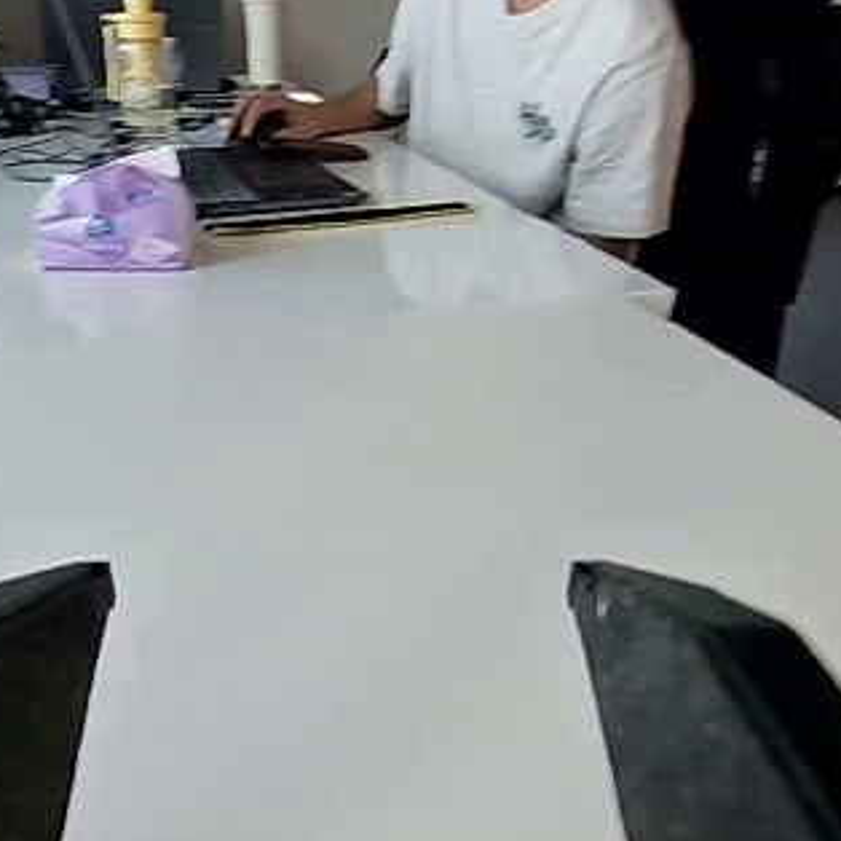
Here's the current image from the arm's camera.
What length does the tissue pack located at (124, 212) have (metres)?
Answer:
around 0.118 meters
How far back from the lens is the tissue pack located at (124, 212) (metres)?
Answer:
Its depth is about 0.626 meters.
